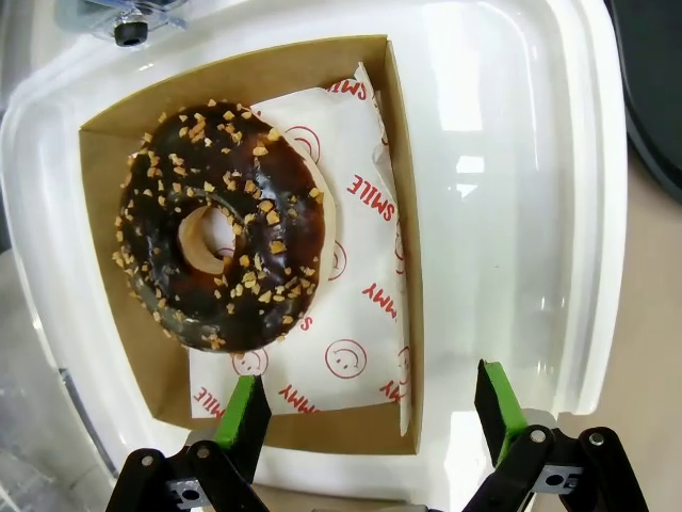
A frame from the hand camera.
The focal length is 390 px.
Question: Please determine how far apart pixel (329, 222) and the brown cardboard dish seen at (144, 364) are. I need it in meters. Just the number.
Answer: 0.111

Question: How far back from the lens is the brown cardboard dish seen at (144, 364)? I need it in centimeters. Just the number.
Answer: 15.9

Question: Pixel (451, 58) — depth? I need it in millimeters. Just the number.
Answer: 117

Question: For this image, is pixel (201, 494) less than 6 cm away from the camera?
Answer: no

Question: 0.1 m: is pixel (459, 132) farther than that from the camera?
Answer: yes

